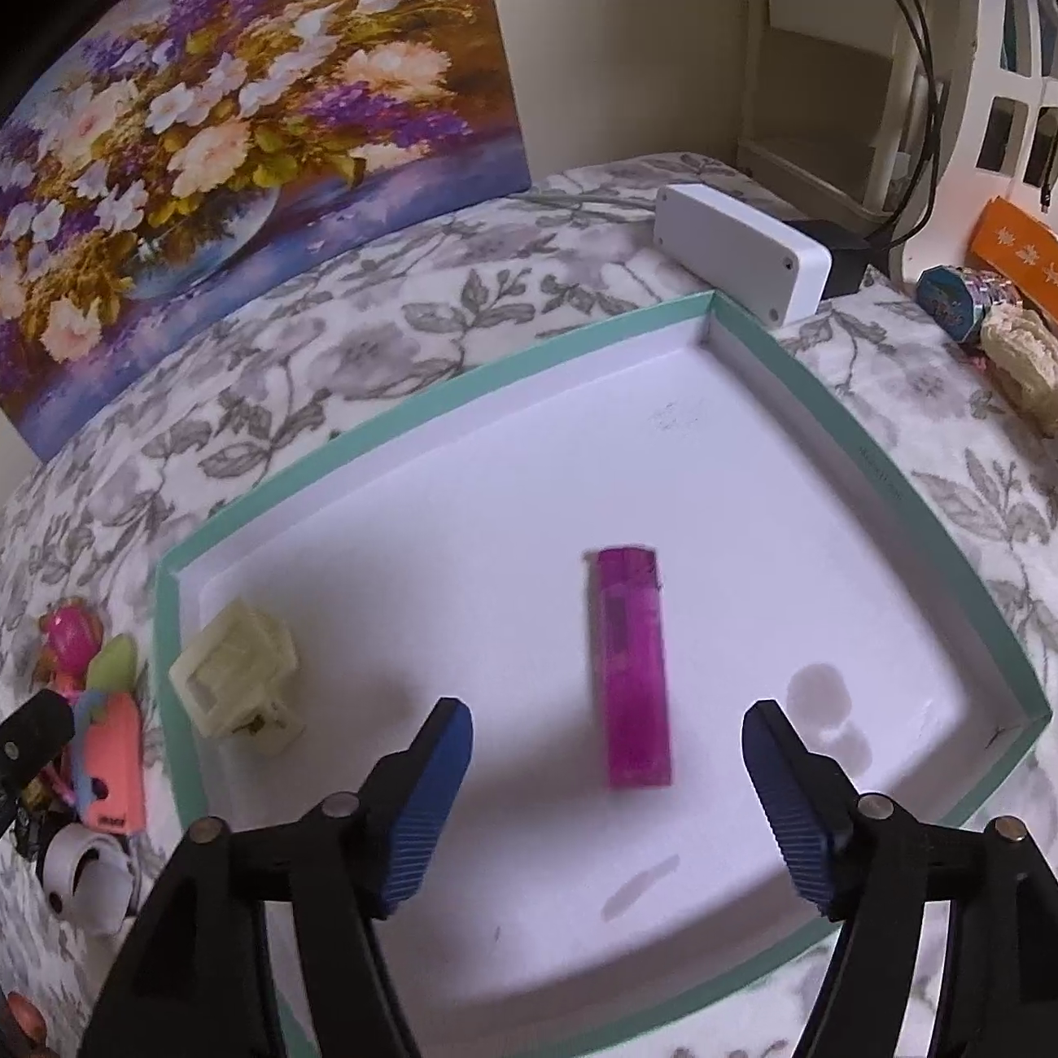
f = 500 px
Query: To guard the purple lighter against a sideways collision with the teal-rimmed box lid, on which side of the purple lighter should a bumper go, right or left?
Result: right
Query: If the purple lighter were stacked directly on top of the cream clip, which way would the purple lighter have to shift sideways in the image: left or right?
Result: left
Query: To keep the cream clip from colliding with the teal-rimmed box lid, which sideways direction in the image should it not be moved, right or left?
Result: right
